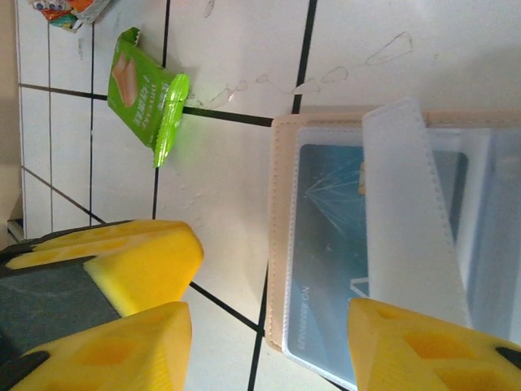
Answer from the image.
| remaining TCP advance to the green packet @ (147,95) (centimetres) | 12 |
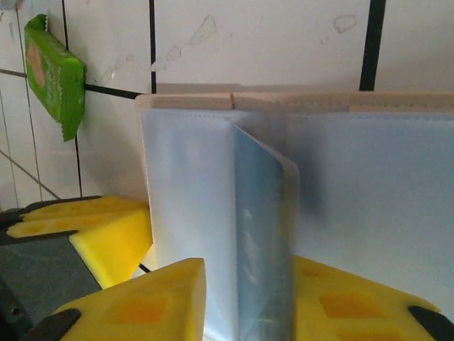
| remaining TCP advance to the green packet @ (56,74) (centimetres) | 13 |
